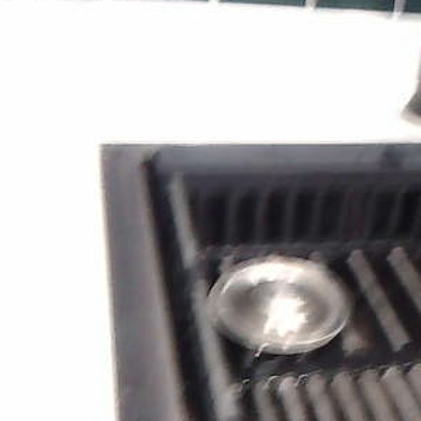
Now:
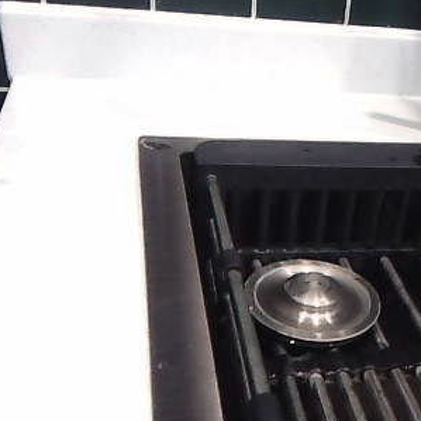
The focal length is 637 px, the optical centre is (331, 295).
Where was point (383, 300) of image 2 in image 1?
[354, 298]
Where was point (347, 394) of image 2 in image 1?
[316, 403]
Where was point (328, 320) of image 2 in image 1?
[294, 329]
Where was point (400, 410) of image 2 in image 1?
[372, 413]
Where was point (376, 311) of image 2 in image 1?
[345, 314]
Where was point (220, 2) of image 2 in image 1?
out of view
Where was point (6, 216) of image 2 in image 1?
out of view
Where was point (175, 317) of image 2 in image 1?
[139, 339]
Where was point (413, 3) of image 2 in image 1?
out of view
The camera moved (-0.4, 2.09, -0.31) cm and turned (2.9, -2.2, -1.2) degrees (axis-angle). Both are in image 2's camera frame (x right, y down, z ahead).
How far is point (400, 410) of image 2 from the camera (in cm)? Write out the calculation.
Same point in image 1: (372, 413)
Lens distortion: small
Corrected for the turn = (372, 413) rotated by (-2.9, 2.2, 1.2) degrees = (394, 448)
Shift in y = 448 - 410 = 38 px
Pixels from centre = 448 - 295 = 153 px
Depth = (focal length · move down - pixels from centre · move ahead) / shift = (637 · 2.09 - 153 · (-0.31)) / 38 = (1331.33 - (-47.43)) / 38 = 1378.76 / 38 = 36.3 cm
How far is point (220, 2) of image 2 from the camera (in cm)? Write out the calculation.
Same point in image 1: out of view, so can't triangulate
Depth by eye ≈ 49.8 cm
